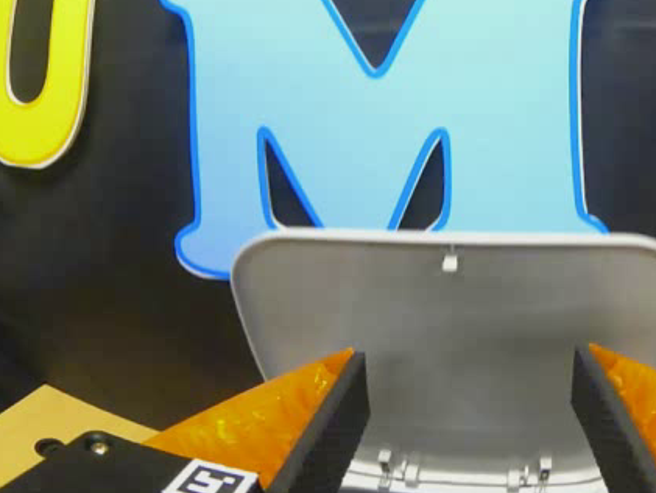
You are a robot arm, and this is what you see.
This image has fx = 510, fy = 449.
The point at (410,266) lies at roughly 0.178 meters from the camera.
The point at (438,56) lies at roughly 0.307 meters from the camera.
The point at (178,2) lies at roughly 0.343 meters from the camera.
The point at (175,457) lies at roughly 0.092 meters from the camera.
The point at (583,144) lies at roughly 0.309 meters from the camera.
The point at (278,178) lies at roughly 0.374 meters from the camera.
